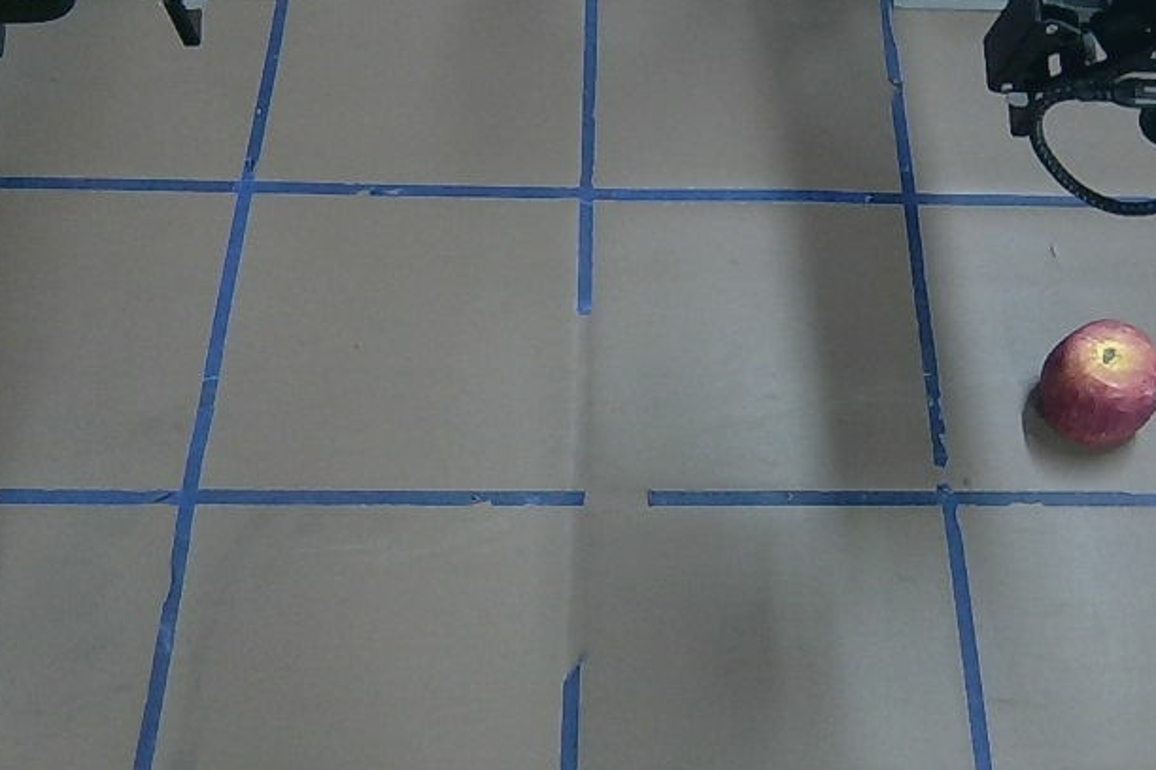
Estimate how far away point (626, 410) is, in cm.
88.3
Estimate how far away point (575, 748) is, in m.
0.773
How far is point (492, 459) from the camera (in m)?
0.864
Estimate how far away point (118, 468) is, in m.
0.848
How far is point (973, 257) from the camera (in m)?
0.957
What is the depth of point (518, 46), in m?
1.035
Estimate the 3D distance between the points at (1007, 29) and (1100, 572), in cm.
40.8
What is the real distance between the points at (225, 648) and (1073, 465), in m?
0.554
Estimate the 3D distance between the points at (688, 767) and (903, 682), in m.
0.141
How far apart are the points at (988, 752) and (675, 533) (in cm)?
23.0
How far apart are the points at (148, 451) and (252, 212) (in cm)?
19.1
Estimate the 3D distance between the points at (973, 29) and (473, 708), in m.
0.652
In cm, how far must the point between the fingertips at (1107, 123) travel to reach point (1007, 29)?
10.1
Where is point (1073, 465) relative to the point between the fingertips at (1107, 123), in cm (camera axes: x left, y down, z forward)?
-4.9, 19.8, 22.5
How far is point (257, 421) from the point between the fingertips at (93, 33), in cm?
31.5
